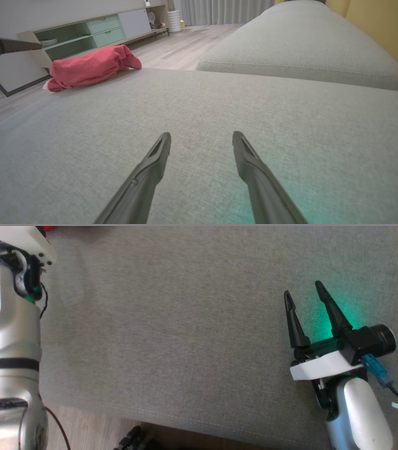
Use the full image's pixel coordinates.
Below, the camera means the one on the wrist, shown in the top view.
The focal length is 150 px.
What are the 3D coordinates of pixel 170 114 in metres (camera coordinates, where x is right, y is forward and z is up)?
(-0.036, 0.194, 0.014)

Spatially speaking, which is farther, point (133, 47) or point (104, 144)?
point (133, 47)

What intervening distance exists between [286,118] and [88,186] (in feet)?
0.651

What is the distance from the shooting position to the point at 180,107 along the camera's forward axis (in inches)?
8.01

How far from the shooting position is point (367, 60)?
341mm

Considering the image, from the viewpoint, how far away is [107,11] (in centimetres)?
209.8

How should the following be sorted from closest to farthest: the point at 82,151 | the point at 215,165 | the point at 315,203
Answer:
the point at 315,203 → the point at 215,165 → the point at 82,151

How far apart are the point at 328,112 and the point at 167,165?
17.6 centimetres

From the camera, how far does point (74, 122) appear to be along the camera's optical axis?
0.709 ft

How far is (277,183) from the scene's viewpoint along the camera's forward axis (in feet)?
0.222

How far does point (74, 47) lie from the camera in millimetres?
1828

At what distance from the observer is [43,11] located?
152.7 centimetres

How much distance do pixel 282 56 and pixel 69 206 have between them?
504 mm

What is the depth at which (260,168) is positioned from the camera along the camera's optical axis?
0.249ft

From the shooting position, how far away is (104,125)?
19.6cm

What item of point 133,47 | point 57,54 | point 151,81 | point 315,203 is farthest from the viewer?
point 133,47

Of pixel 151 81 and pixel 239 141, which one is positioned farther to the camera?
pixel 151 81

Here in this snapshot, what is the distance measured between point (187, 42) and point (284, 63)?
2.166 metres

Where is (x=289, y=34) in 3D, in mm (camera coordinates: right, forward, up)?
(294, 489, 295)

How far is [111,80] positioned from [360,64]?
0.573 metres

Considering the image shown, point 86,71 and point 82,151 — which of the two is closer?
point 82,151

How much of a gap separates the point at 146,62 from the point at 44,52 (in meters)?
0.959

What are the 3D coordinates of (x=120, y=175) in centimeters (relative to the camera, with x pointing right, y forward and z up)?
(-7.0, 13.4, -4.5)
